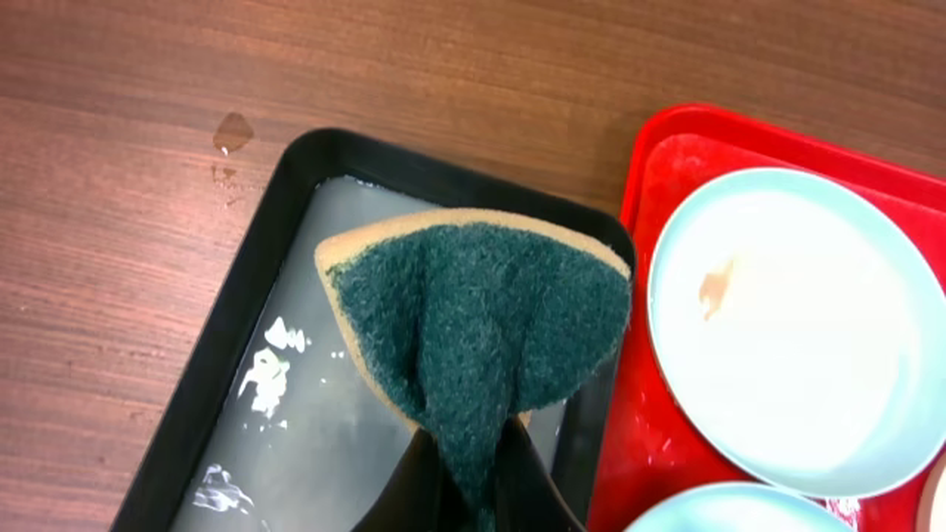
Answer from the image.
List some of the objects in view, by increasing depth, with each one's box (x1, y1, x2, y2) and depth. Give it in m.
- black tray: [112, 129, 636, 532], 0.206 m
- red tray: [588, 105, 946, 532], 0.257 m
- light blue plate: [647, 168, 946, 498], 0.278 m

